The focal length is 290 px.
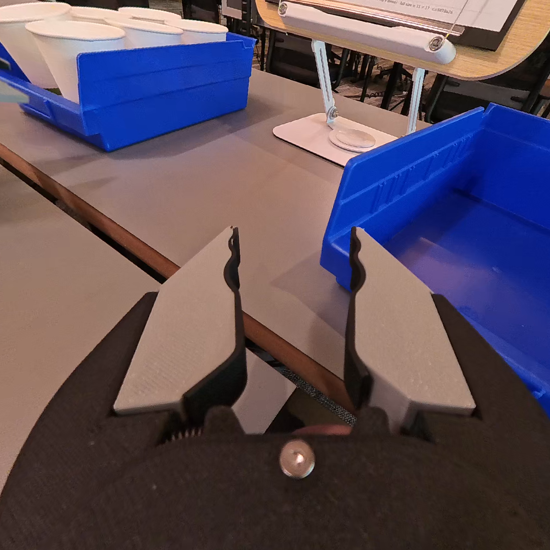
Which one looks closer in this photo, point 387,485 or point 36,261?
point 387,485

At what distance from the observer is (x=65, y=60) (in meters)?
0.303

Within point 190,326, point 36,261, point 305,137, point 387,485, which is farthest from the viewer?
point 305,137

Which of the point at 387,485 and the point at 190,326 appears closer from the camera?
the point at 387,485

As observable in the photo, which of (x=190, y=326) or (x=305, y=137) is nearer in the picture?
(x=190, y=326)

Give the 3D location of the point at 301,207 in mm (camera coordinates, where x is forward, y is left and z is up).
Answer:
(313, -30, 74)

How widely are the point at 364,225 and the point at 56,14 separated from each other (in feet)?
1.374

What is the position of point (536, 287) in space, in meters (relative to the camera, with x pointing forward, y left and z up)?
(0.251, -0.238, -0.011)

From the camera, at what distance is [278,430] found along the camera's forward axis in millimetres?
165

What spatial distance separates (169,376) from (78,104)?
0.385 meters

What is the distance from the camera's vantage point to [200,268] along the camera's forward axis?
10.4 cm

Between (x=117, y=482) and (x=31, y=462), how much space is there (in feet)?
0.064

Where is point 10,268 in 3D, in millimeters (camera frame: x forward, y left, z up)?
(231, 193, 6)

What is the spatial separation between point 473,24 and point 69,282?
1.325 feet

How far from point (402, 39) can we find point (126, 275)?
1.080 ft

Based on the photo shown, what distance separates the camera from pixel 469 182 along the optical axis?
34.6cm

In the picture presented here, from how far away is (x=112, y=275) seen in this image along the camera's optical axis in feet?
0.761

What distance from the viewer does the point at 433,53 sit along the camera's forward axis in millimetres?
252

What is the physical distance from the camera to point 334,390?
0.617 ft

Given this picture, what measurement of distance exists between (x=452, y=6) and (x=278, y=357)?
0.349 meters

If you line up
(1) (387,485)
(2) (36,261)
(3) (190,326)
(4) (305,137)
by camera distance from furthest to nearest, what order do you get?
(4) (305,137) > (2) (36,261) > (3) (190,326) > (1) (387,485)

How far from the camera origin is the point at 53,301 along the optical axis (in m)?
0.214

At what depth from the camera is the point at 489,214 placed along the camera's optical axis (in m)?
0.331
